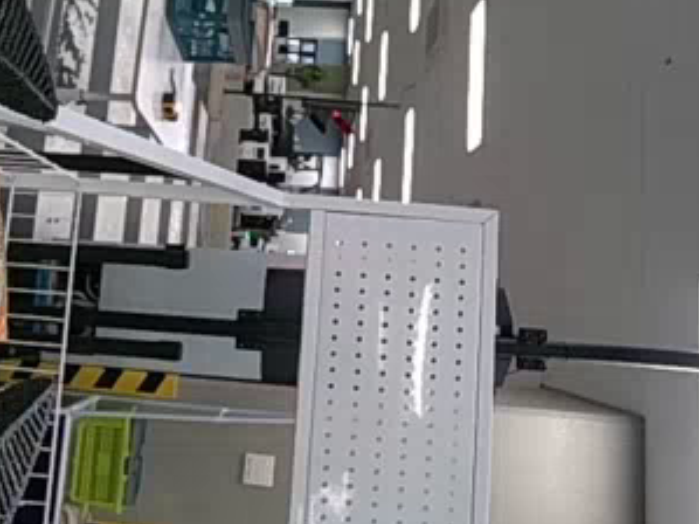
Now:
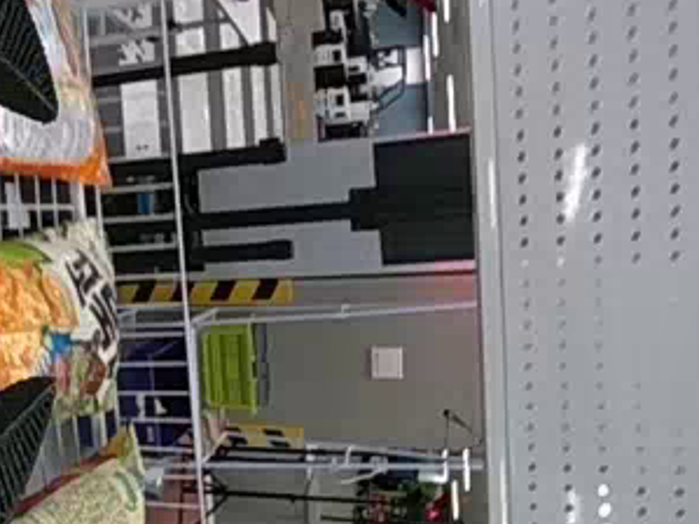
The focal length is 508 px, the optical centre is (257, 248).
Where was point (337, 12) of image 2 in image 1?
[266, 115]
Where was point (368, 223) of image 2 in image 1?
[251, 343]
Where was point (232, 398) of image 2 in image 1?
[98, 495]
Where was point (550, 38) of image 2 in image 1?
[361, 288]
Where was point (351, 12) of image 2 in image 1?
[279, 117]
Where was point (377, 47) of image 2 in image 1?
[298, 152]
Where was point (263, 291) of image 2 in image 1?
[148, 383]
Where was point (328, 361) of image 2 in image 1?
[202, 462]
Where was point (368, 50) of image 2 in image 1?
[289, 152]
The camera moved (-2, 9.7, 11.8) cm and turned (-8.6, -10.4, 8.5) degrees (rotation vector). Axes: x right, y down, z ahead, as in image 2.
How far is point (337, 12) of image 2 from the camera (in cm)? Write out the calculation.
Match in image 1: (266, 115)
Lens distortion: small
With the camera's turn undone = (266, 115) rotated by (8.6, 10.4, -8.5) degrees = (335, 20)
Shift in y = 20 - 12 = 8 px, too small to triangulate
Estimated depth ~ 831.7 cm
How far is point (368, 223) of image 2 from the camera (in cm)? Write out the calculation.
Match in image 1: (251, 343)
Lens distortion: small
With the camera's turn undone = (251, 343) rotated by (8.6, 10.4, -8.5) degrees = (352, 260)
Shift in y = 260 - 223 = 37 px
Pixels from centre = 260 - 248 = 12 px
Depth = (focal length * move down - pixels from centre * move ahead) / shift = (508 * 9.7 - 12 * 11.8) / 37 = (4927.6 - 141.6) / 37 = 4786 / 37 = 129.4 cm
